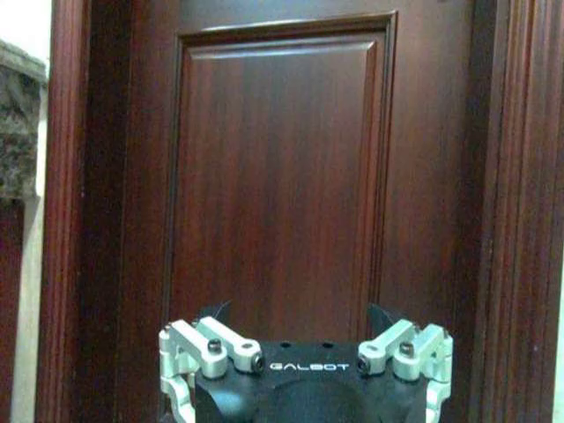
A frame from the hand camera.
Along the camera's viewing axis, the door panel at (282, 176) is 55.4 cm out.
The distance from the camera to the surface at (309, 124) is 54.0 cm.
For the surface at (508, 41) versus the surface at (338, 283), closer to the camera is the surface at (508, 41).
